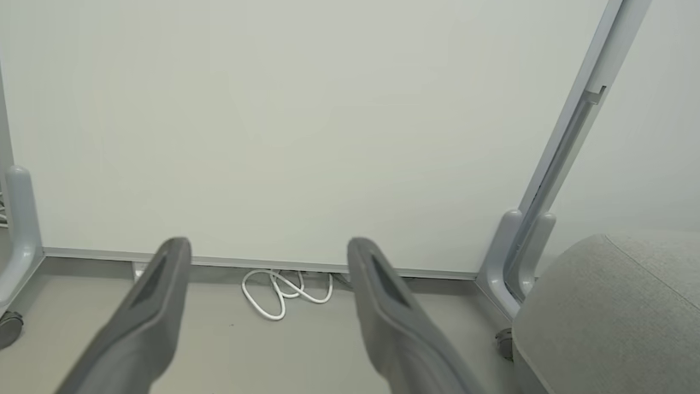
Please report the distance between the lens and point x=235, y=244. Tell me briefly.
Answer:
About 81.1 cm from the camera.
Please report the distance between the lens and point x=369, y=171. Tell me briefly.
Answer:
About 80.9 cm from the camera.
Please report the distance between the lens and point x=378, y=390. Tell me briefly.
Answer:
About 70.8 cm from the camera.
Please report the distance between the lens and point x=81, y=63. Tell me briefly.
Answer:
About 60.5 cm from the camera.
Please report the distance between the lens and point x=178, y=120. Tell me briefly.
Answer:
About 68.0 cm from the camera.
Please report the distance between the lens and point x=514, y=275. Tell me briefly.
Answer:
About 99.8 cm from the camera.
